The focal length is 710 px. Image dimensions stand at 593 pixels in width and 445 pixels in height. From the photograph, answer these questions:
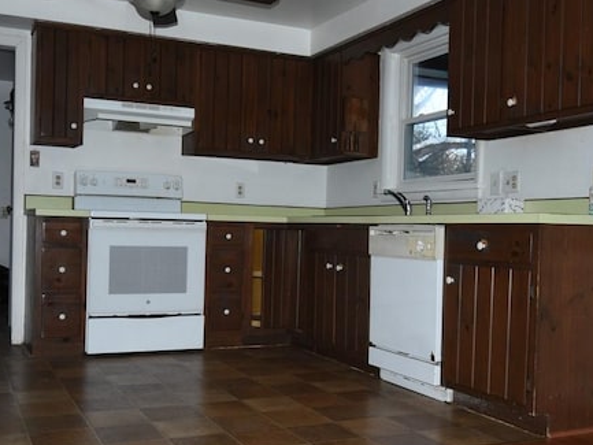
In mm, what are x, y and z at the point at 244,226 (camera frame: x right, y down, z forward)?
(-354, 29, 4829)

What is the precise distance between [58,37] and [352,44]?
78.7 inches

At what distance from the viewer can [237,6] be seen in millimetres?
5008

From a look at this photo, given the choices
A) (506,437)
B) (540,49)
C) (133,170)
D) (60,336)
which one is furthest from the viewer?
(133,170)

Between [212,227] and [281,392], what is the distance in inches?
60.9

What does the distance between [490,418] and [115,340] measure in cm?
234

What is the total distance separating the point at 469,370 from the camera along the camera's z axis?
323cm

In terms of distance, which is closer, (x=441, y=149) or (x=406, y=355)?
(x=406, y=355)

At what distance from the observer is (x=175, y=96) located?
5.00 meters

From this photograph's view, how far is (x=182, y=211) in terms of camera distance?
529cm

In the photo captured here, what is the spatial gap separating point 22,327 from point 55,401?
1.78 meters

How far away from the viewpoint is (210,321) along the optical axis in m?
4.71

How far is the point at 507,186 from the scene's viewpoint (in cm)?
390

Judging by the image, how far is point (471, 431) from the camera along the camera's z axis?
9.55 feet

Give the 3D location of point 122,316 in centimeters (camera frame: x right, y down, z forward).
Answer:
(-109, 59, 441)

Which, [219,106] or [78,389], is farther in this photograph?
[219,106]

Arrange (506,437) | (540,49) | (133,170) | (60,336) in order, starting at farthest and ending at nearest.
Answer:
(133,170) → (60,336) → (540,49) → (506,437)

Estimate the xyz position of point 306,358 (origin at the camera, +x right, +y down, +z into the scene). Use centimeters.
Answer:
(6, 86, 451)

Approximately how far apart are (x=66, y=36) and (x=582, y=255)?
11.5 feet

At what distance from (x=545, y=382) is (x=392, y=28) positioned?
8.56 ft

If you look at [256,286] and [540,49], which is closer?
[540,49]

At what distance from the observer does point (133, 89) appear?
16.0ft

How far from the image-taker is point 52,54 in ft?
15.3
